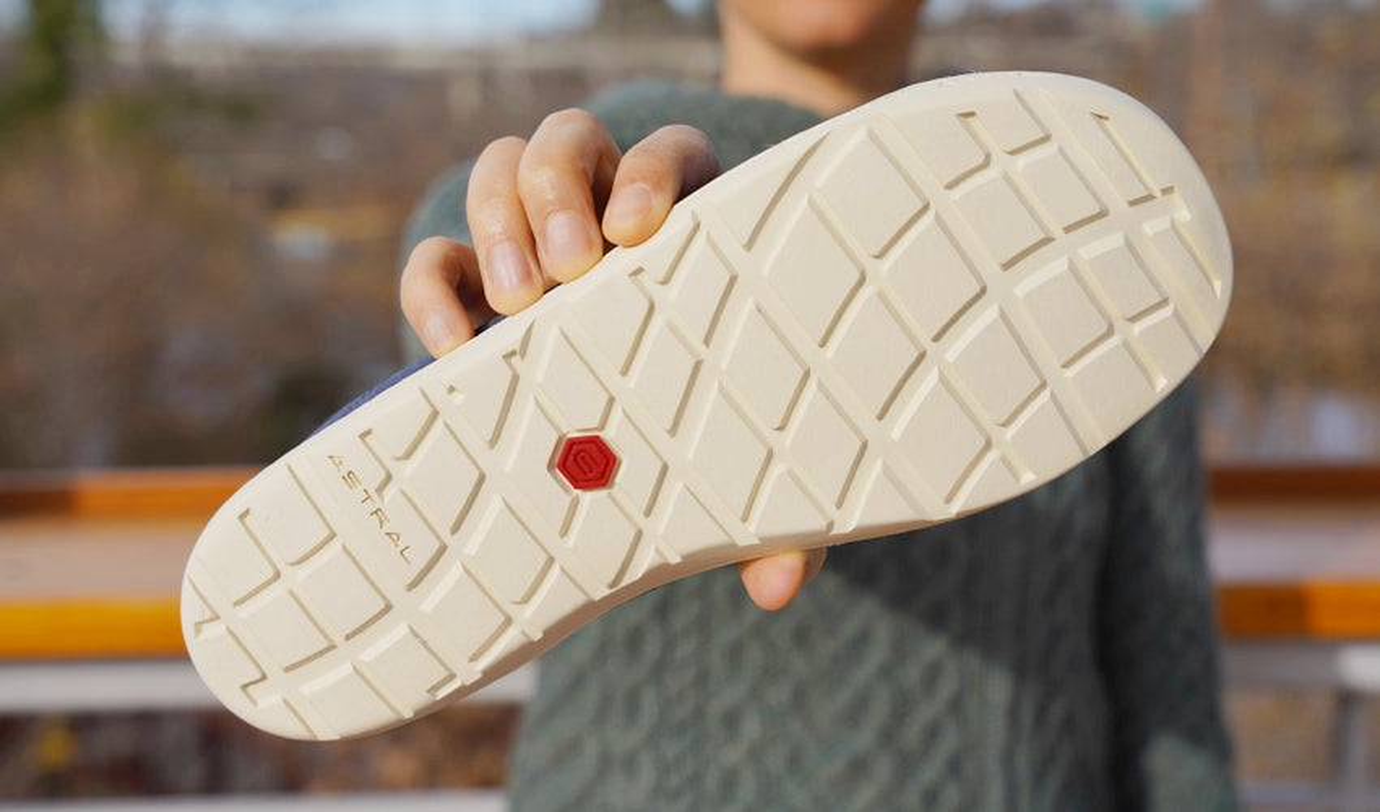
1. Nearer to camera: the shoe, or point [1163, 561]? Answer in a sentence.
Of the two, the shoe and point [1163, 561], the one nearest the camera is the shoe.
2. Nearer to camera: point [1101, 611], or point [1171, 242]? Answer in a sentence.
Of the two, point [1101, 611] and point [1171, 242], the one nearest the camera is point [1171, 242].
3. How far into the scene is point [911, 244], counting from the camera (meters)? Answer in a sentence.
The range from the camera to point [911, 244] is 0.405 metres.
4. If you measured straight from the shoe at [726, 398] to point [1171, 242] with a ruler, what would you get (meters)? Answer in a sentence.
The estimated distance from point [1171, 242] to the shoe at [726, 398] is 0.115 metres.
